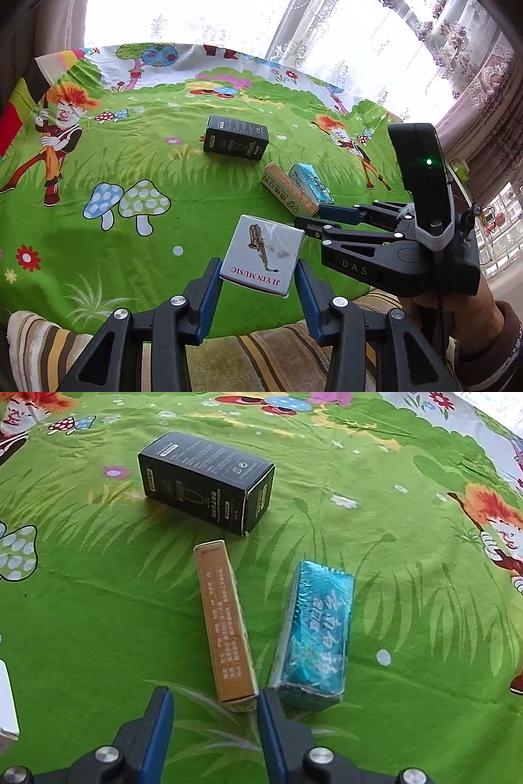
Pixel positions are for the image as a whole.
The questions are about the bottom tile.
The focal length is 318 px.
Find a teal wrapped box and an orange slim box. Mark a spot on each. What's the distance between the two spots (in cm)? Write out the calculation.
Teal wrapped box: pixel (317, 633), depth ≈ 13.7 cm
Orange slim box: pixel (224, 627), depth ≈ 13.4 cm
Gap across the image ≈ 4.2 cm
Depth gap = 13.7 − 13.4 = 0.3 cm
Straight-line distance = √(gap across the image² + depth gap²) = √(4.2² + 0.3²) = 4.2 cm
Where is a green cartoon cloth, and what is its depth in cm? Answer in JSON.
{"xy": [88, 611], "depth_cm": 17.3}
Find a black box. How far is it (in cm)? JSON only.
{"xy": [205, 482], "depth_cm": 17.6}
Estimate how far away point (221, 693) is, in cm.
12.2
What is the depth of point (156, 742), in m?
0.09
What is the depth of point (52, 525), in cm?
20.6
